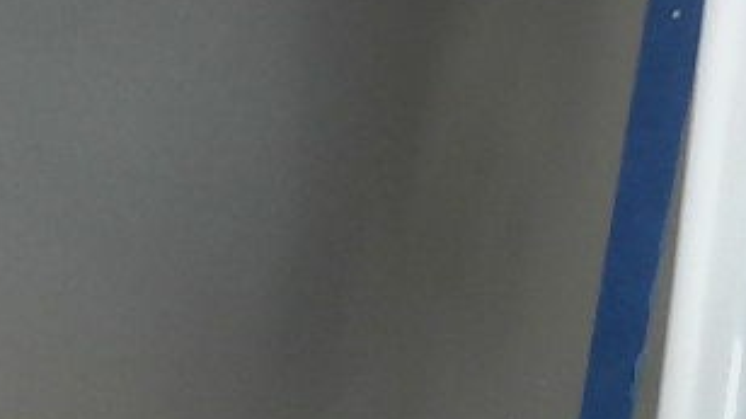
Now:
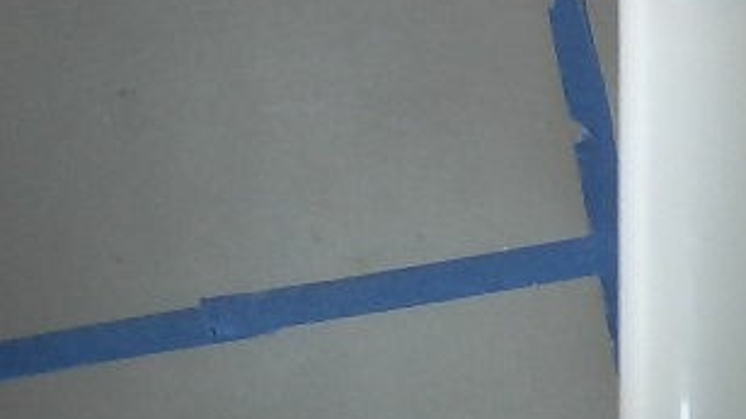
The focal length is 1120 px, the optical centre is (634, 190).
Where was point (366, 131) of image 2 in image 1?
out of view
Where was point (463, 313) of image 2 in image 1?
out of view
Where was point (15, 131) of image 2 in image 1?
out of view
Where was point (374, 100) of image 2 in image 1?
out of view
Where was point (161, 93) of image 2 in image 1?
out of view
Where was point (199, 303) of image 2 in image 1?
out of view
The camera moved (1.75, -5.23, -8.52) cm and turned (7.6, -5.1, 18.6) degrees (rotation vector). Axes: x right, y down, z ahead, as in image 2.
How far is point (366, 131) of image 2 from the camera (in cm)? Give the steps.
Same point in image 1: out of view, so can't triangulate
Depth by eye: about 26.2 cm
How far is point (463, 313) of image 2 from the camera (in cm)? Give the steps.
Same point in image 1: out of view, so can't triangulate
Depth by eye: about 27.0 cm
